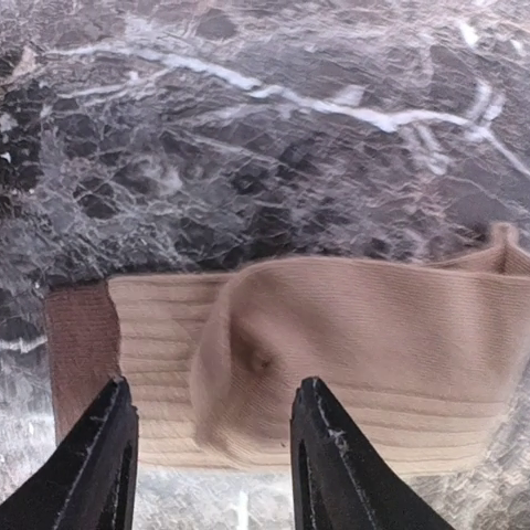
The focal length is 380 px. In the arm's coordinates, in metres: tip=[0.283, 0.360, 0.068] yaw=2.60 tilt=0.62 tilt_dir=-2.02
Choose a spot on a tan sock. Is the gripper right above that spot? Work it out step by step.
Tan sock: at (422, 348)
Going straight down, the gripper lands at: (223, 364)
Offset right in the picture ≈ 0.065 m
Offset up in the picture ≈ 0.003 m
Picture right, in the arm's axes = (cos(yaw), sin(yaw)) = (cos(2.60), sin(2.60)) = (-0.857, 0.516)
Picture up, in the arm's axes = (-sin(yaw), cos(yaw)) = (-0.516, -0.857)
Move = offset right * picture right + offset up * picture up = 0.065 * (-0.857, 0.516) + 0.003 * (-0.516, -0.857) = (-0.057, 0.031) m
New position = tip + move = (0.283, 0.360) + (-0.057, 0.031) = (0.226, 0.391) m
Distance to move = sqrt((-0.057)^2 + 0.031^2) = 0.065 m
Lined up (within 0.02 m)? 0.065 >= 0.02, so no
